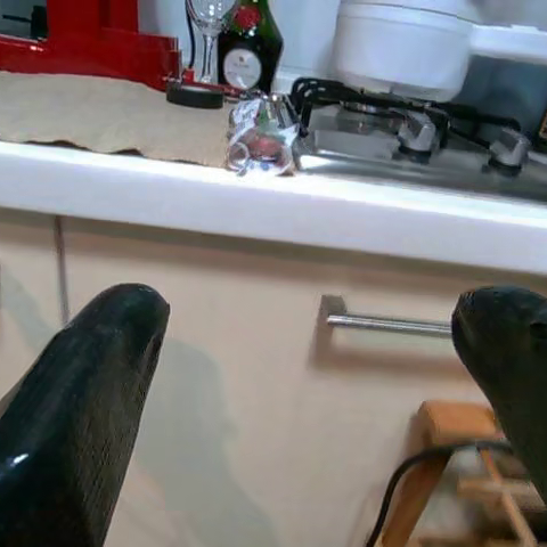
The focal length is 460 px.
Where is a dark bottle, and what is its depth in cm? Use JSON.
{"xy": [250, 42], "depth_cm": 64.4}
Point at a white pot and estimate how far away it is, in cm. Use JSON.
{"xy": [409, 48], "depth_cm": 53.9}
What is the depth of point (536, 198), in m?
0.339
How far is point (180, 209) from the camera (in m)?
0.282
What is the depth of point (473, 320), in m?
0.096
